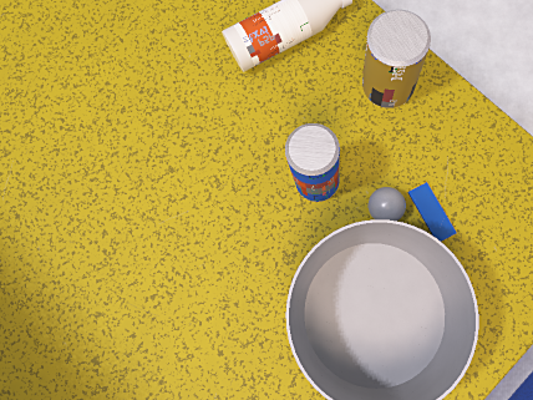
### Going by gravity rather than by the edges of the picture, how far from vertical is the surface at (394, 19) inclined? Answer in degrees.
89

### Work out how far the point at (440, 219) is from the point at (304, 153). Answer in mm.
203

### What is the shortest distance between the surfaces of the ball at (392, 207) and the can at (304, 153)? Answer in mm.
40

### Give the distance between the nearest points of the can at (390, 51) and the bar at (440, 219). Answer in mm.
101

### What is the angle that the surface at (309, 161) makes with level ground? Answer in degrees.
0

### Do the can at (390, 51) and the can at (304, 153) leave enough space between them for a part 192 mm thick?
no

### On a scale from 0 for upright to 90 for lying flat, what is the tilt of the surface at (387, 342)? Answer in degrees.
90

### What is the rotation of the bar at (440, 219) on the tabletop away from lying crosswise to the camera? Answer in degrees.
64

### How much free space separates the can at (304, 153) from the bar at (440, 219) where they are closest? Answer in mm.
83

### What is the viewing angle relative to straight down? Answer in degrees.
14

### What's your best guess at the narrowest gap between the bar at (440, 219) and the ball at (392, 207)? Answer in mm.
16

